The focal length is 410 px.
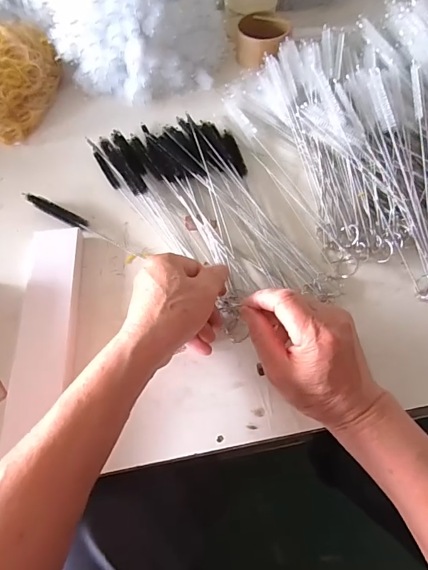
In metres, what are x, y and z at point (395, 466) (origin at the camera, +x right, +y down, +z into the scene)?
(0.133, 0.133, 0.298)

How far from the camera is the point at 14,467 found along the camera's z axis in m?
0.243

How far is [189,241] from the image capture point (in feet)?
1.507

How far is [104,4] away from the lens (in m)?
0.487

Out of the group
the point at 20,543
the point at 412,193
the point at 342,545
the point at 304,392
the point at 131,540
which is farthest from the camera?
the point at 342,545

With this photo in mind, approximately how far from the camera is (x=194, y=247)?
17.91 inches

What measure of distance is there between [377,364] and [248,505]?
2.417 feet

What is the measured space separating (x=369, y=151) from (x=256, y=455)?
0.796m

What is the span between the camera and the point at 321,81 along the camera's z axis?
0.465 metres

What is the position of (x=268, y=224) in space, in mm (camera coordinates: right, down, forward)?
(62, -70, 467)

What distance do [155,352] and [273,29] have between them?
54.4 cm

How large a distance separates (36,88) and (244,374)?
47.3 centimetres

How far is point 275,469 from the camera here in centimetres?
99.1

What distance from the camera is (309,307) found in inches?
12.56

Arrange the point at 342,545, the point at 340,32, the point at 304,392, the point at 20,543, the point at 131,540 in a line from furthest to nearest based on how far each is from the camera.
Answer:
the point at 342,545
the point at 340,32
the point at 131,540
the point at 304,392
the point at 20,543

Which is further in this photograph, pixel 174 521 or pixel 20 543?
pixel 174 521

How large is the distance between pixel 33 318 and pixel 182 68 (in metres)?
0.406

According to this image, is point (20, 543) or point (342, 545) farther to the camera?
point (342, 545)

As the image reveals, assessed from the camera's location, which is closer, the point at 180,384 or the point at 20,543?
the point at 20,543

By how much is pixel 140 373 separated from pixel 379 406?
0.191 meters

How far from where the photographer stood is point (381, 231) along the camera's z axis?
44.0 centimetres

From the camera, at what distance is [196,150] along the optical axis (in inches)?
19.64

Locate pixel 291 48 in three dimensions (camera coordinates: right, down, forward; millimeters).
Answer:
(102, -313, 539)
